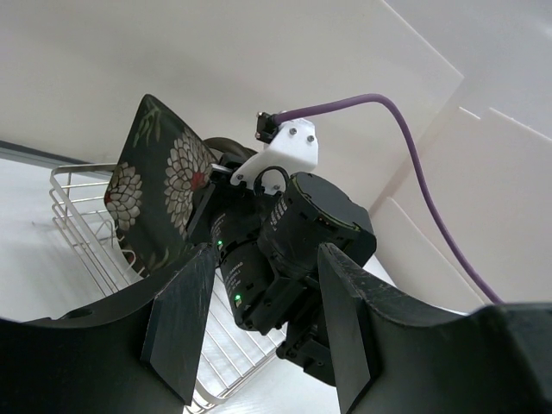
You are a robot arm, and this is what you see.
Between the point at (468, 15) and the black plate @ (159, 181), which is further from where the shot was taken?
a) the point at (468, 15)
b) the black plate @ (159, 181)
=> a
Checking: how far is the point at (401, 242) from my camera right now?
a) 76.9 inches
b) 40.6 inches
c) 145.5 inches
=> b
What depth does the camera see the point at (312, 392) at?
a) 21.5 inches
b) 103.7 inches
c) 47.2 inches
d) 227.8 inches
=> a
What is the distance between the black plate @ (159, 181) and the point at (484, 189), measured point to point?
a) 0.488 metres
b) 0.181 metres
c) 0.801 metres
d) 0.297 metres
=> c
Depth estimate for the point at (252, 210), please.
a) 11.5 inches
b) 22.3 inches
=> a
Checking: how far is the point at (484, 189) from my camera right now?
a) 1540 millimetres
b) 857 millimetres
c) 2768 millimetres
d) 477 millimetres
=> b
